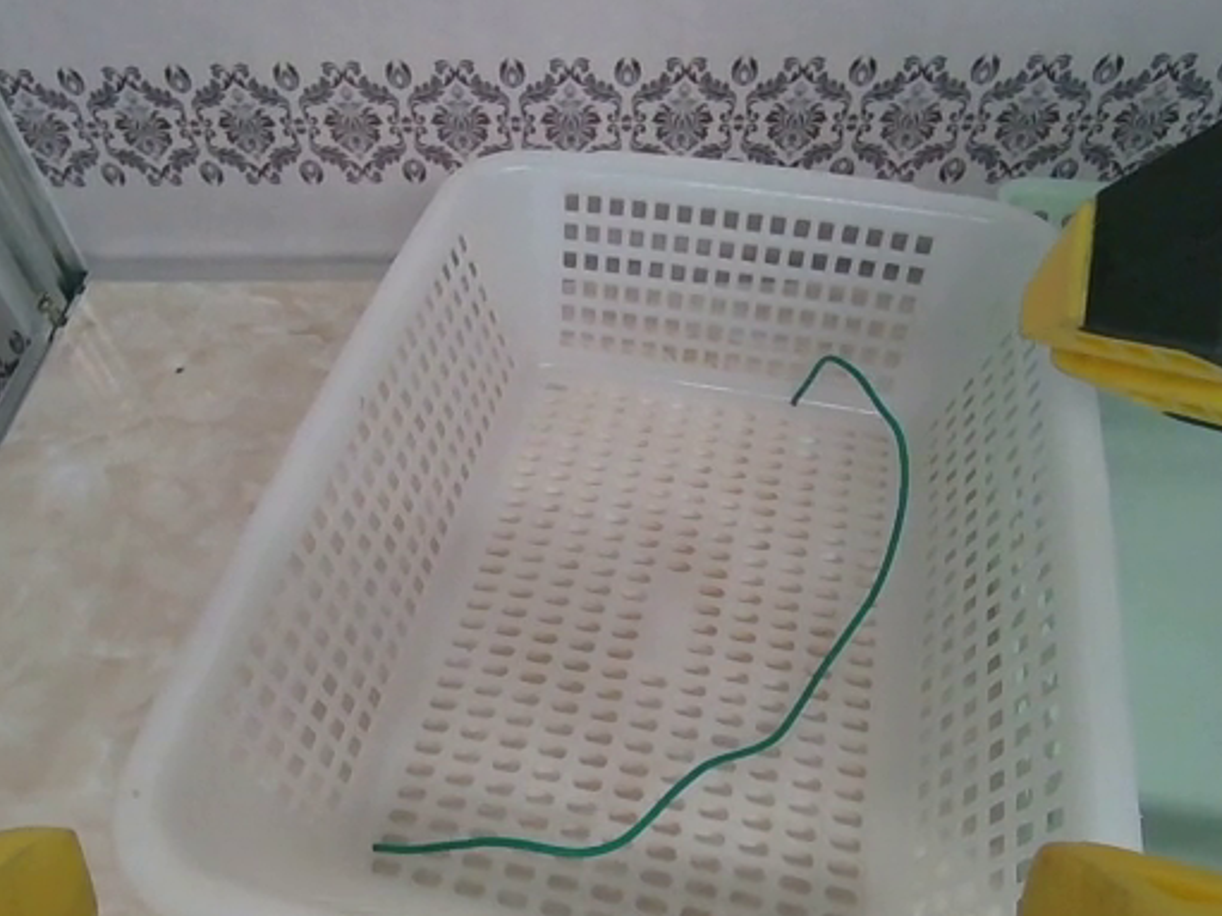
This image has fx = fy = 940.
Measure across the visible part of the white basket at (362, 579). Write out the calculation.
Actual size ≈ 26.5 cm
Edges: (269, 493), (1129, 721)
Size in pixels = √((1129 - 269)² + (721 - 493)²) = 890 px
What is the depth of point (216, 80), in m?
0.498
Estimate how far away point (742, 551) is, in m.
0.412
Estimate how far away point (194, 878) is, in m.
0.239
